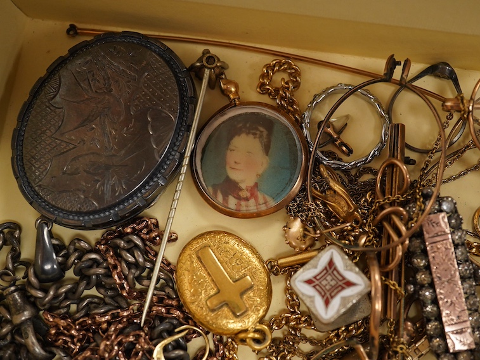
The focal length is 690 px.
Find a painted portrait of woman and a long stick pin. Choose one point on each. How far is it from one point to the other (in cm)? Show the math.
Painted portrait of woman: at (248, 160), depth ≈ 19.5 cm
Long stick pin: at (207, 75), depth ≈ 19.6 cm
Difference across the image ≈ 2.7 cm
Depth difference = 19.6 - 19.5 = 0.1 cm
Total distance = √(difference across the image² + depth difference²) = √(2.7² + 0.1²) = 2.7 cm
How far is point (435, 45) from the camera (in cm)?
19.5
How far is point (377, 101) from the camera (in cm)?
19.7
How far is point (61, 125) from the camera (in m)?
0.195
